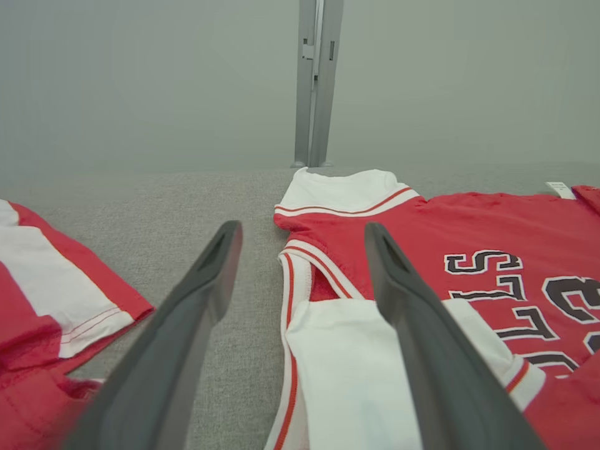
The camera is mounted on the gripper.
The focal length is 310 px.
Prompt: How far off is the garment seen at (519,250) from point (332,239)? A rough figure will do.
Response: Roughly 17 centimeters in a straight line.

Prompt: does the camera sit more than 100 centimeters from point (317,67)
(yes/no)
Response: No.

Prompt: depth of the garment seen at (519,250)
A rough figure will do.
Response: Roughly 28 centimeters from the viewpoint.

Prompt: I'm wondering how far point (549,33) is from point (247,95). A rough figure will do.
Response: Close to 69 centimeters.

Prompt: Estimate the distance that separates point (317,67) and point (59,272). A rough figure will do.
Response: The distance is about 59 centimeters.

Prompt: How far off is point (387,346) from point (116,112)? A rough figure will do.
Response: Straight line: 68 centimeters.

Prompt: Compared with point (387,346), is point (549,33) farther from the camera? (yes/no)
Response: Yes.

Prompt: Distance to point (116,112) exceeds distance to point (332,239) by how much? A rough figure will do.
Response: The gap is 35 centimeters.

